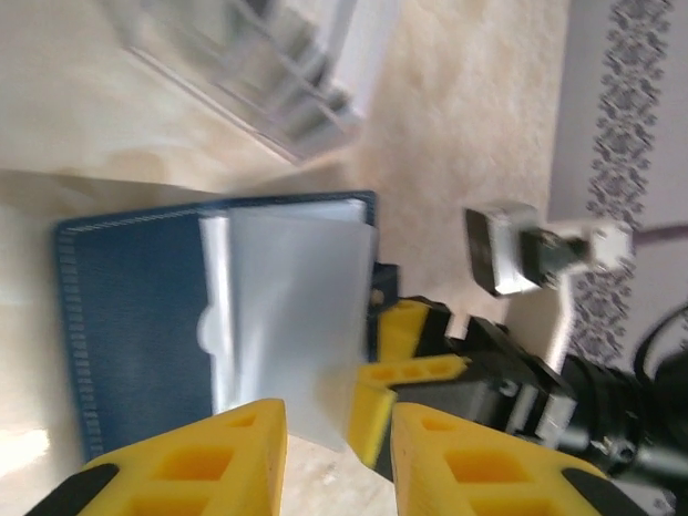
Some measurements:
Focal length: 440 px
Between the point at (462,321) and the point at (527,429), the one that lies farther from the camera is the point at (462,321).
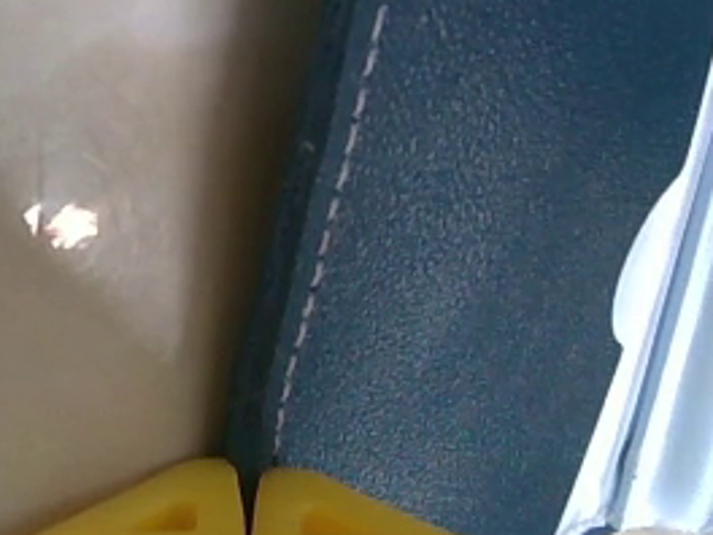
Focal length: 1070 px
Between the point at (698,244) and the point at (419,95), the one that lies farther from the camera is the point at (698,244).
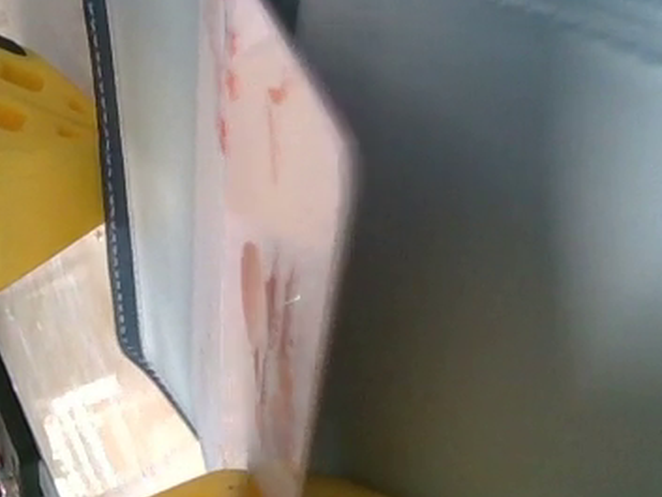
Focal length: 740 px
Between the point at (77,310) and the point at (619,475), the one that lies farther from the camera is the point at (77,310).
